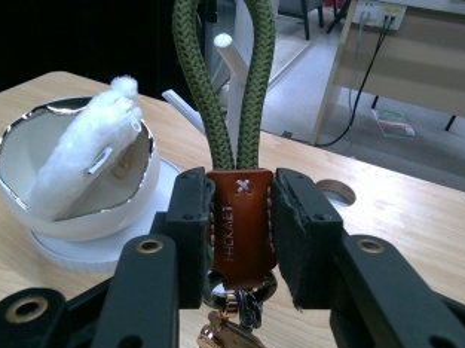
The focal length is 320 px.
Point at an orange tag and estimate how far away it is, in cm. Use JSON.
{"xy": [244, 256], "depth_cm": 9.6}
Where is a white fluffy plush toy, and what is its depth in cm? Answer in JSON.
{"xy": [103, 130], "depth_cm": 22.2}
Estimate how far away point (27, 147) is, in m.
0.291
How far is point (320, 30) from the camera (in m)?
3.251
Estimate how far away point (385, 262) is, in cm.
6.4
